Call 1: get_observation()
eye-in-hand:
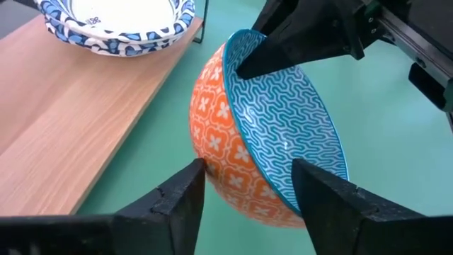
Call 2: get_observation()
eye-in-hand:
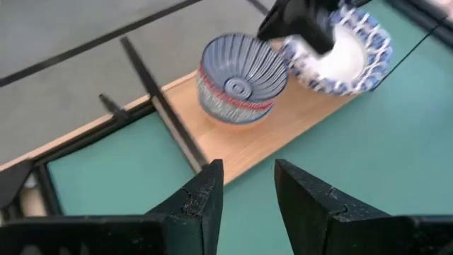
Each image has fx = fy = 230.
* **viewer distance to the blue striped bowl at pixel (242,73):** 33.3 cm.
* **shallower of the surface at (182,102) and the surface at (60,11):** The surface at (182,102).
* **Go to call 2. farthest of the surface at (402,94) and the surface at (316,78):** The surface at (402,94).
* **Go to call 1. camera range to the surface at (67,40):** 25.3 cm.
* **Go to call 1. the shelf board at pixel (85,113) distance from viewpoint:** 26.7 cm.
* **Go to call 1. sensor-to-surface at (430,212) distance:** 34.7 cm.
